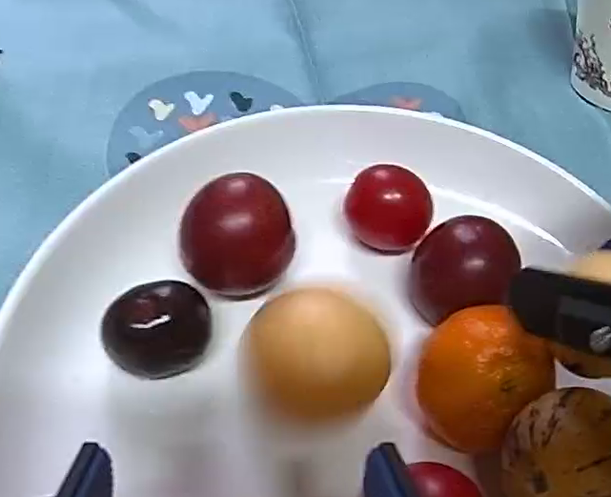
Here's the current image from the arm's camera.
- how far away is point (598, 409) from the camera in this shot
Use cm.
- ~13.2 cm
- Camera distance of point (350, 92)? Use cm.
- ~28.4 cm
- Compute the depth of point (498, 357) in camera coordinates. Use cm.
- ~15.9 cm
- How far into the scene is point (360, 274), counting from the camera? Use cm.
- ~21.8 cm
- Looking at this photo, is point (309, 381) farther from the camera than point (447, 277)? Yes or no?
- No
- depth from camera for point (500, 91)
Use cm.
- ~29.8 cm
